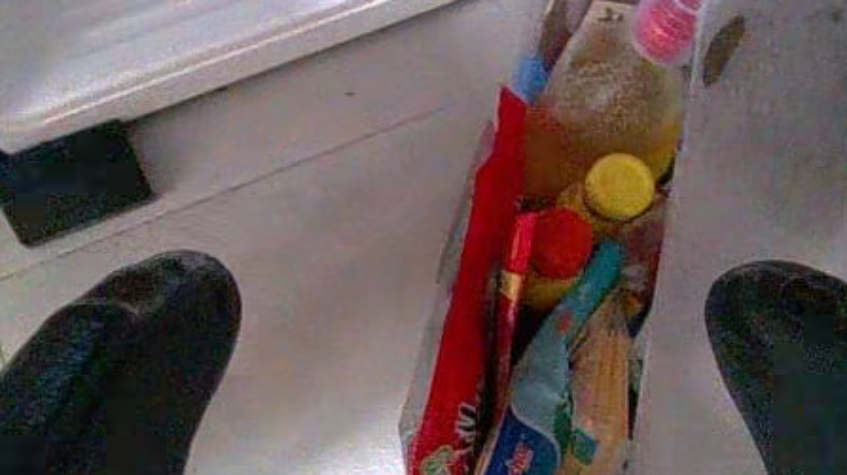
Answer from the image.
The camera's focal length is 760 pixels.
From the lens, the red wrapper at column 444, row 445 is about three hundred thirty-four millimetres away.
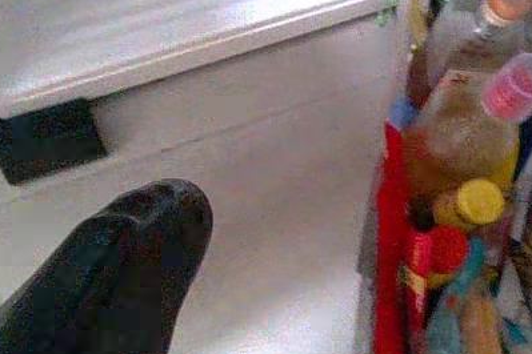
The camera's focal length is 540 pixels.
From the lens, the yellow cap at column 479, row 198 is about three hundred thirty millimetres away.
